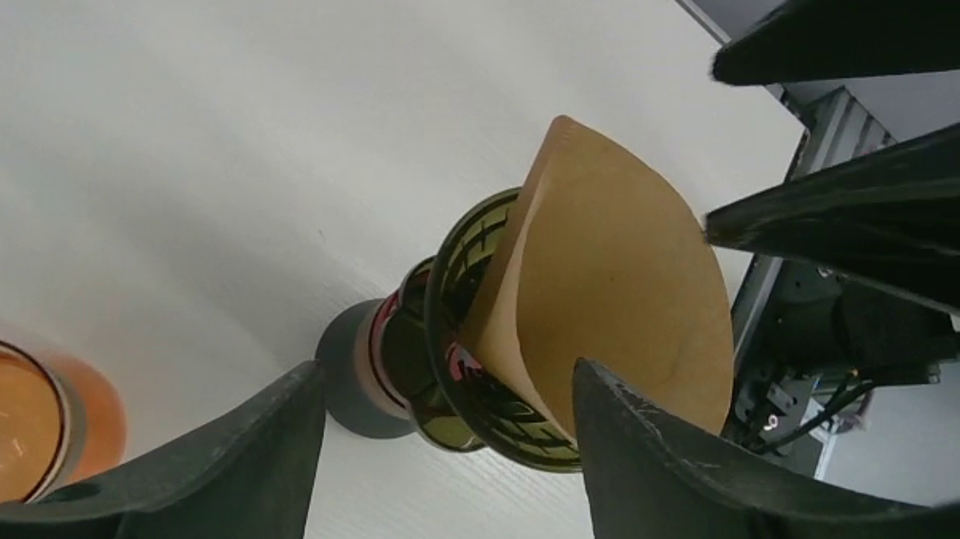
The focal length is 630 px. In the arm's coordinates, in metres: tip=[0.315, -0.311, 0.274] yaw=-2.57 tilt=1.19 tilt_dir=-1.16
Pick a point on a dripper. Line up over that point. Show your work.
Dripper: pixel (458, 351)
Spot straight below the gripper: (299, 437)
Offset right in the image ≈ 0.026 m
Offset up in the image ≈ 0.019 m
Image right, in the arm's axes = (cos(yaw), sin(yaw)) = (cos(-2.57), sin(-2.57)) = (-0.841, -0.541)
Image up, in the arm's axes = (-sin(yaw), cos(yaw)) = (0.541, -0.841)
Move = offset right × image right + offset up × image up = 0.026 × (-0.841, -0.541) + 0.019 × (0.541, -0.841) = (-0.012, -0.030) m
Target = tip + move = (0.315, -0.311) + (-0.012, -0.030) = (0.303, -0.341) m
Distance to move = √((-0.012)² + (-0.030)²) = 0.032 m
Lined up already (within 0.02 m)? 0.032 ≥ 0.02, so no
